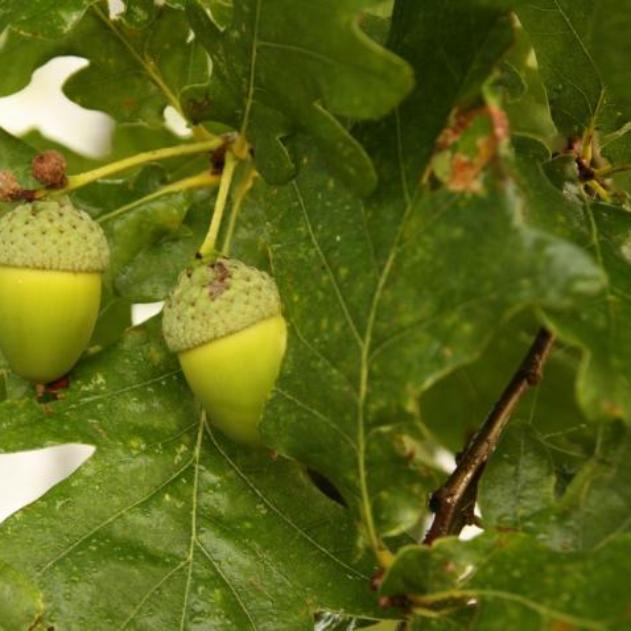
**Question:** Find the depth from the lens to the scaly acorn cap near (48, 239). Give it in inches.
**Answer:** 10.1 inches from the camera.

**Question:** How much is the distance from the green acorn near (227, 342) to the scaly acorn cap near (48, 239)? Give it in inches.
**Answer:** Looks like 1.2 inches.

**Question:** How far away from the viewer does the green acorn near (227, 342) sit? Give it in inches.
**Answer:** 9.8 inches, roughly.

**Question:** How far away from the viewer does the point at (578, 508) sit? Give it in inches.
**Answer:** It's roughly 9.3 inches from the lens.

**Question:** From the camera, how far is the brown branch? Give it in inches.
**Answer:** Around 9.9 inches.

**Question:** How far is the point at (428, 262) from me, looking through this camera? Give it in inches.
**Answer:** 8.9 inches from the camera.

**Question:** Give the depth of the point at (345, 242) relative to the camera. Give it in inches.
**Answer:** Somewhere near 9.4 inches.

